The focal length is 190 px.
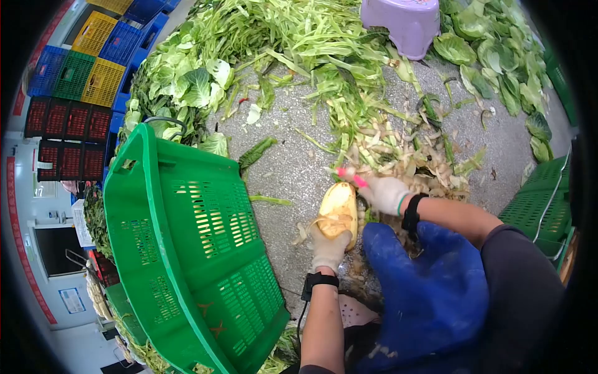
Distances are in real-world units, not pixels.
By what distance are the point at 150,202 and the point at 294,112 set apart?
1.533 ft

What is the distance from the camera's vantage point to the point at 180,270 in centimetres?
25.8

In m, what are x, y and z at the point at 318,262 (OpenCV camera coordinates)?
(0.056, 0.171, 0.387)

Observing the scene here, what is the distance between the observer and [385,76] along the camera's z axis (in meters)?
0.46

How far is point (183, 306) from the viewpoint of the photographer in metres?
0.23

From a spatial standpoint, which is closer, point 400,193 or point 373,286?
point 400,193

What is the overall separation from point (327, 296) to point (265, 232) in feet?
1.04

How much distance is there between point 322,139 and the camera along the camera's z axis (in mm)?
534

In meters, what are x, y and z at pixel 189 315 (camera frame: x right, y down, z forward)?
(-0.176, 0.226, 0.232)

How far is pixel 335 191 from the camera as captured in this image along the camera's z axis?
458mm

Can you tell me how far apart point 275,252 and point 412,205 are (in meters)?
0.42

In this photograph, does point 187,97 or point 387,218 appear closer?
point 387,218

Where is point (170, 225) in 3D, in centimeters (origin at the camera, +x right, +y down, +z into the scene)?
(-21.2, 7.3, 27.8)

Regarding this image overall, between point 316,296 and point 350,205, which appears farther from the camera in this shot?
point 350,205

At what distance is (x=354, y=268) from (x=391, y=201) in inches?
9.39

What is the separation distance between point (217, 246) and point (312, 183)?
30.5cm

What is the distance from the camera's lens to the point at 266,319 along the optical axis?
1.360ft

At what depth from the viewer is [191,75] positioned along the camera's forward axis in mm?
641

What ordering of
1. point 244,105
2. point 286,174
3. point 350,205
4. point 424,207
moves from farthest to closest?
point 244,105, point 286,174, point 350,205, point 424,207

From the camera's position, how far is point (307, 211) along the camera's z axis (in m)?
0.55

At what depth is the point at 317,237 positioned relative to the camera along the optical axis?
445 millimetres

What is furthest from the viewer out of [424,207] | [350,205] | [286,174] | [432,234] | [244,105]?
[244,105]

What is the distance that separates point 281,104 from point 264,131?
10.5 cm
